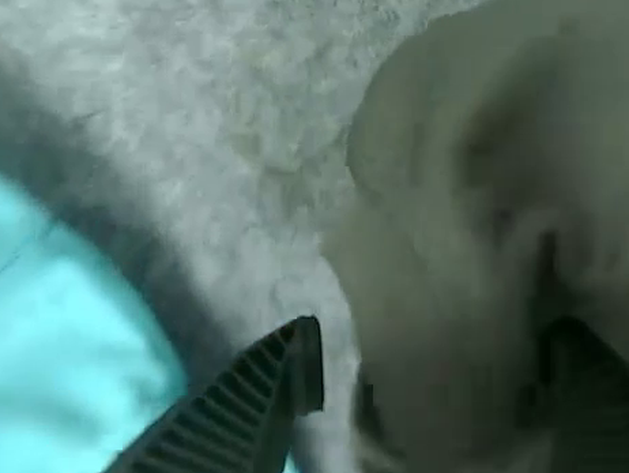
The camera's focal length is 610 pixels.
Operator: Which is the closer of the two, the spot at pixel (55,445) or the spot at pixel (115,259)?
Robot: The spot at pixel (55,445)
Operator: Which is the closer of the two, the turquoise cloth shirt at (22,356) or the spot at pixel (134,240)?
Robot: The turquoise cloth shirt at (22,356)
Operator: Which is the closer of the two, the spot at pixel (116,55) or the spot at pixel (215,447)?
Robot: The spot at pixel (215,447)
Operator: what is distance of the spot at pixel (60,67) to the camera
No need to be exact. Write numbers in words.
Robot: Sixteen centimetres
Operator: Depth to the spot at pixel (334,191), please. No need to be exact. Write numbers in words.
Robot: Fifteen centimetres
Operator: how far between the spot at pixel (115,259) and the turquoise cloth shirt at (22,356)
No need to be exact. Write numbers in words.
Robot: Three centimetres
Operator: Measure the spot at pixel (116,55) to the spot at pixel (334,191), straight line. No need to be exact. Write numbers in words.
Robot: Six centimetres
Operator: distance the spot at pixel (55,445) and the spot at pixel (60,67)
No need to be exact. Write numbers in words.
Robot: Nine centimetres
